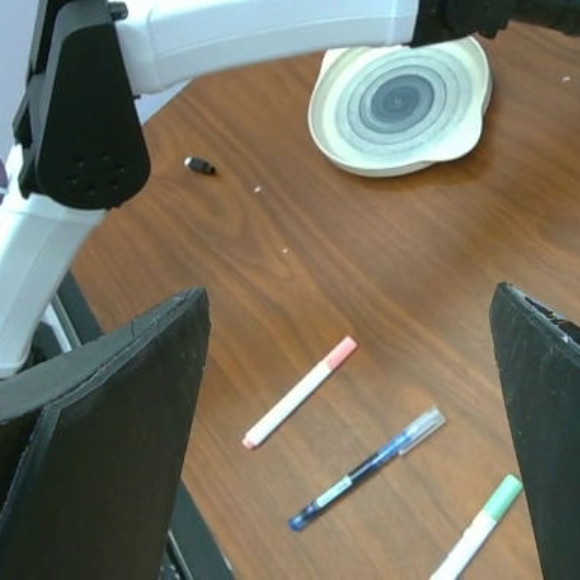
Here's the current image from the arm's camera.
In the picture, if the blue pen near <429, 420> slid a little to the left, would the sideways gap between the blue pen near <429, 420> and the white pen near <259, 432> widen?
no

To wedge a folded napkin into the gap between the blue pen near <429, 420> and the white pen near <259, 432>, which side of the blue pen near <429, 420> should it go against, from the camera's view: left or right?
left

